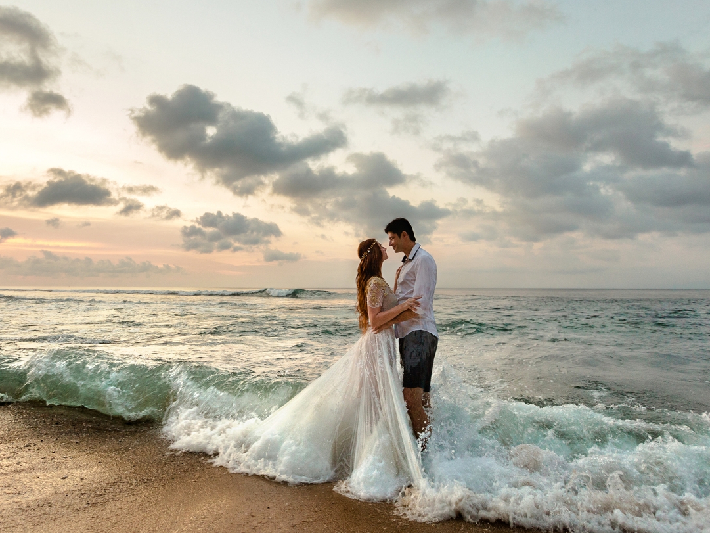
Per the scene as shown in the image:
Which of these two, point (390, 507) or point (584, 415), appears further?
point (584, 415)

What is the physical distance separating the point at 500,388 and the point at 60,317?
58.9ft

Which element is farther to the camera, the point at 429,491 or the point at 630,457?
the point at 630,457

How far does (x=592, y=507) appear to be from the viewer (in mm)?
3445

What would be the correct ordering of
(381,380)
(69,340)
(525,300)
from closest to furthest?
(381,380) → (69,340) → (525,300)

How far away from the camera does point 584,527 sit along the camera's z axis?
128 inches

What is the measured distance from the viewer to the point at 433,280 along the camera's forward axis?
422cm

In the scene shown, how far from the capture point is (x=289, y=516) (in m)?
3.35

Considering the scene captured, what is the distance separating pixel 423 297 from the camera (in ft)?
13.4

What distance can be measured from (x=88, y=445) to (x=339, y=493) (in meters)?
3.20

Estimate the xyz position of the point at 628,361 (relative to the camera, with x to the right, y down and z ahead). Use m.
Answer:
(6.23, 2.19, 10.05)

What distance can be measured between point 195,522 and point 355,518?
124 cm

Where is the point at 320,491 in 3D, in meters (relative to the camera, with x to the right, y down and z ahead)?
(-0.32, 2.04, 3.80)

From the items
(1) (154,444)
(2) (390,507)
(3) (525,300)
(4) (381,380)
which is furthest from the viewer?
(3) (525,300)

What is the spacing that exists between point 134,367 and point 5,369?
2403 mm

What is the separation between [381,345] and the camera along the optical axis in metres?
4.27

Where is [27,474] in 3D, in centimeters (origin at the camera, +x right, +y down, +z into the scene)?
(-317, 201, 391)

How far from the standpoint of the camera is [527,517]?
3325 mm

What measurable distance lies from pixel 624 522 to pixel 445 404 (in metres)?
2.30

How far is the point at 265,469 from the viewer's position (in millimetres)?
4145

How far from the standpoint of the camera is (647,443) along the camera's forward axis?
4.62 meters

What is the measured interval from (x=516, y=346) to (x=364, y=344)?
29.1 feet

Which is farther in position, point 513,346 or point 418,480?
point 513,346
